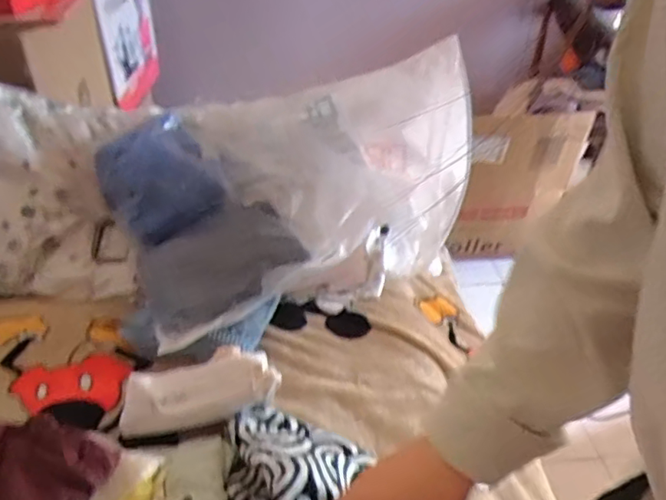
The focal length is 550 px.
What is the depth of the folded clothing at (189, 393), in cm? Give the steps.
Opposite edges: (119, 418), (281, 373)
Real size ≈ 18.0 cm
Size in pixels = √((281 − 119)² + (418 − 373)²) = 168 px
Depth = focal length × real size / size in pixels = 550 × 18.0 / 168 = 58.9 cm
